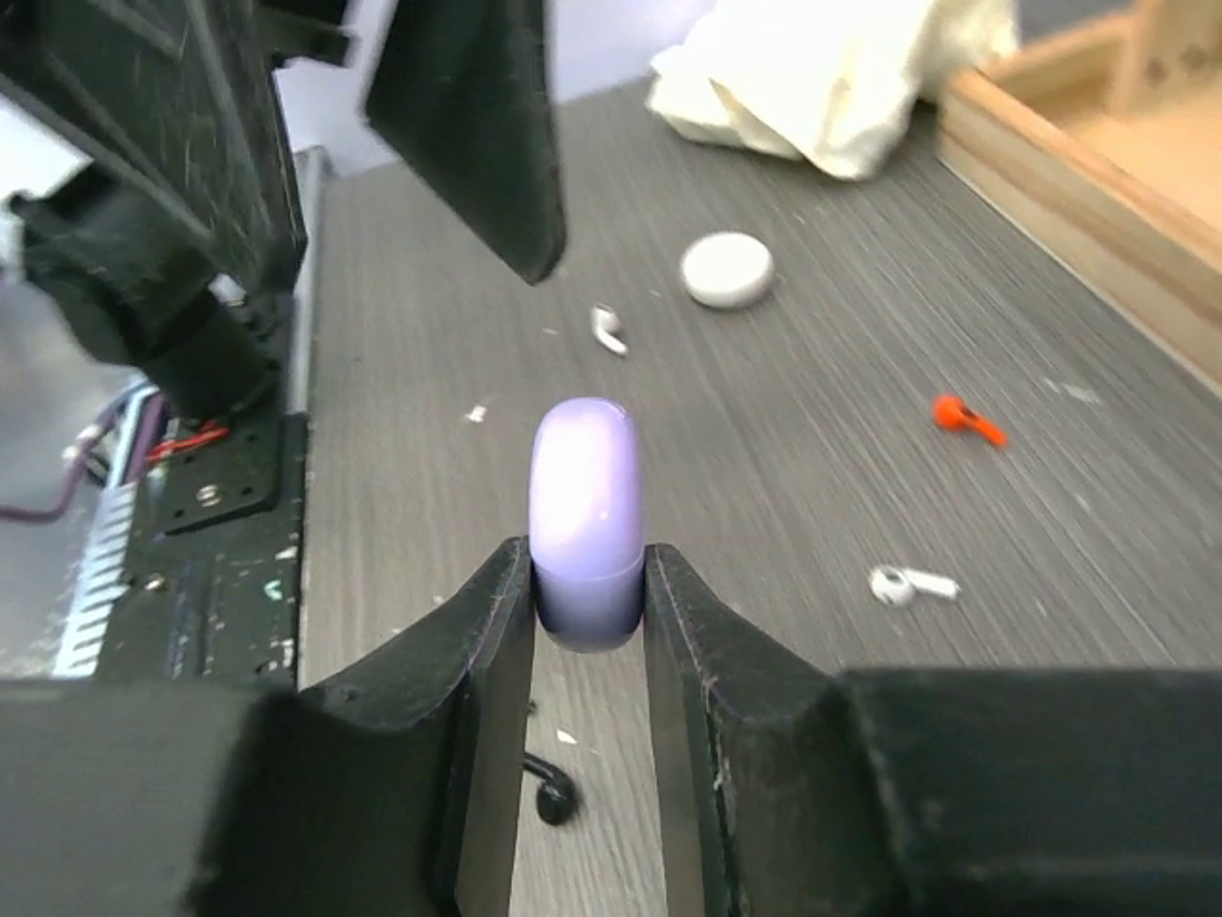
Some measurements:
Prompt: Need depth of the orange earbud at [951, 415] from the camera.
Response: Approximately 33.0 cm.

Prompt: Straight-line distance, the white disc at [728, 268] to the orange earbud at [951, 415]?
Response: Approximately 14.6 cm.

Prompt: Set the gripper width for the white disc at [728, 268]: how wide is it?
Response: Approximately 5.0 cm.

